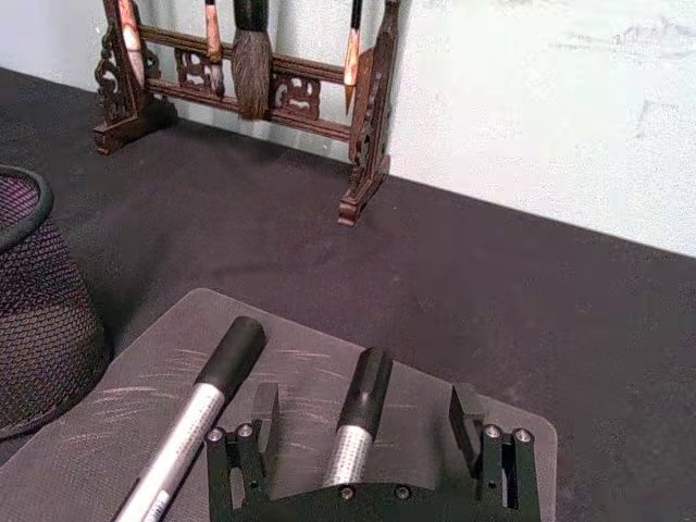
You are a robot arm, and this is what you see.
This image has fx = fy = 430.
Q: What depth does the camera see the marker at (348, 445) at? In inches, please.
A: That's 7.4 in.
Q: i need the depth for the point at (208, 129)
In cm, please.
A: About 46.6 cm.
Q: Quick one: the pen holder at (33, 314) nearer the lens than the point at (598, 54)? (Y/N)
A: Y
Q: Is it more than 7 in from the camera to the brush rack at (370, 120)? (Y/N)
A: Y
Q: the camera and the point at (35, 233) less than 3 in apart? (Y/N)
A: N
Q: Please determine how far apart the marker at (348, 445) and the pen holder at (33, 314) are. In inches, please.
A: It comes to 5.7 in.
